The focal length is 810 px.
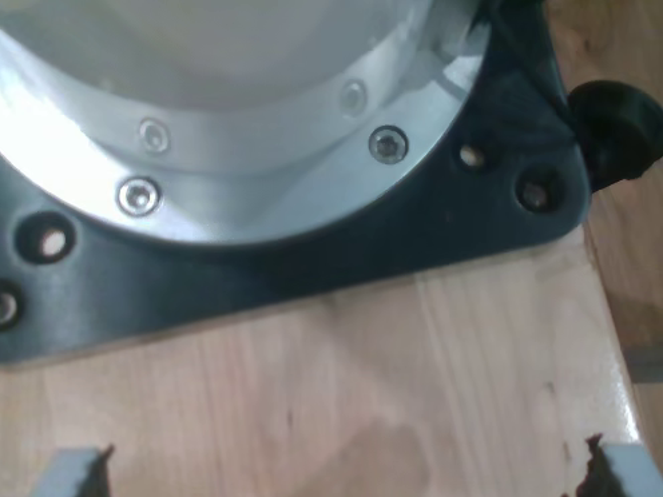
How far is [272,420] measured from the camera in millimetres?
182

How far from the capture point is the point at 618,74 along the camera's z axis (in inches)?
41.46

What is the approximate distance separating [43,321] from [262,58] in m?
0.108

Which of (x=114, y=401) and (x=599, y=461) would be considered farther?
(x=114, y=401)

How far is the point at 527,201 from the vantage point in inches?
7.46

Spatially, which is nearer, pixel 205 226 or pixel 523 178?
pixel 205 226

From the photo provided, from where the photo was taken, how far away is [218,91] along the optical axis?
10.1 centimetres

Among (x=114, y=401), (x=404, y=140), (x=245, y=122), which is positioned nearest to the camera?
(x=245, y=122)

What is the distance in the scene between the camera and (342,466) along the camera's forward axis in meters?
0.181

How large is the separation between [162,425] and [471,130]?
93mm

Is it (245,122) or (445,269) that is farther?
(445,269)

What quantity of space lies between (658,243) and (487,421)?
0.886 metres

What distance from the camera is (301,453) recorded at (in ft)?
0.595

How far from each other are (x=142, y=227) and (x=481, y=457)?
3.53 inches

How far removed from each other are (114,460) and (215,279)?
0.047 m

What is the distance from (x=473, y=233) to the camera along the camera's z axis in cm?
18.6

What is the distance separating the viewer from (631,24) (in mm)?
1064

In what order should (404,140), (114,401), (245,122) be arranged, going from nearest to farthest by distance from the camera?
(245,122) → (404,140) → (114,401)

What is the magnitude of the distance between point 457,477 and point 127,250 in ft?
0.287

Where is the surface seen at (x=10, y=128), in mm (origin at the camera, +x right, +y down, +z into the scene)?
(-66, -24, 171)

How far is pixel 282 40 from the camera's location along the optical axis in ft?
0.296

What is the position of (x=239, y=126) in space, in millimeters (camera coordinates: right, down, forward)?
(-13, -17, 113)

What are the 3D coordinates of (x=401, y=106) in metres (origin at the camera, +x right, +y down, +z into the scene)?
(0.012, -0.024, 0.140)
